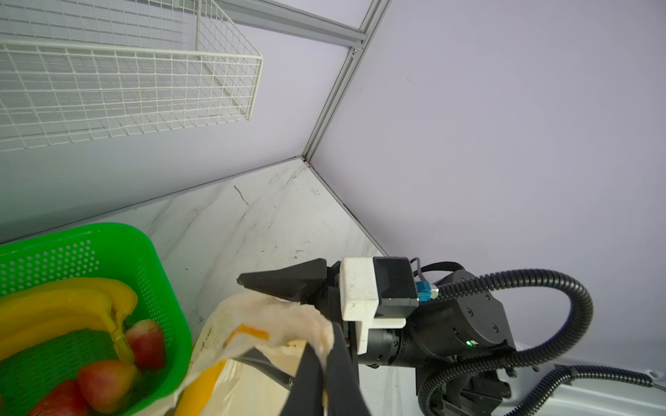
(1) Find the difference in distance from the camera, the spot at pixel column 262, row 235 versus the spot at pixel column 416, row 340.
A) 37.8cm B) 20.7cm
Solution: A)
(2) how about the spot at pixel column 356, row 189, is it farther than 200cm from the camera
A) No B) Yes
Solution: A)
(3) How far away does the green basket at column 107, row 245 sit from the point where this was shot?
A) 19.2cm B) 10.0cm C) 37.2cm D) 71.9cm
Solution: C)
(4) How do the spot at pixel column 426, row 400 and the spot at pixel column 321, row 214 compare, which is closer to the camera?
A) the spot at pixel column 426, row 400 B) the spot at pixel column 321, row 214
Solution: A)
